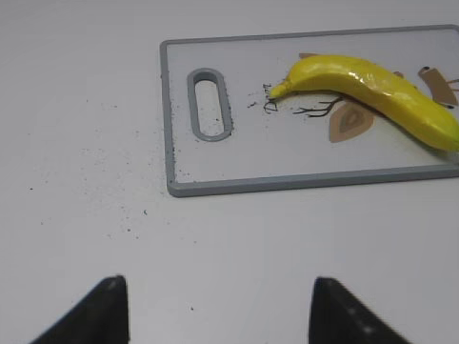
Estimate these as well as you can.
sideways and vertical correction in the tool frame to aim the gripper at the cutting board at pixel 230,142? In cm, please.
Right 1.5 cm, down 4.3 cm.

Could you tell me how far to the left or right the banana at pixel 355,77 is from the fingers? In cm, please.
Right 13.7 cm.

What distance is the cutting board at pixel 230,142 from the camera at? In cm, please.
44.8 cm.

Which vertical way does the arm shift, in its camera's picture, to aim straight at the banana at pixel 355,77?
Up.

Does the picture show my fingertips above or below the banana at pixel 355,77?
Below.

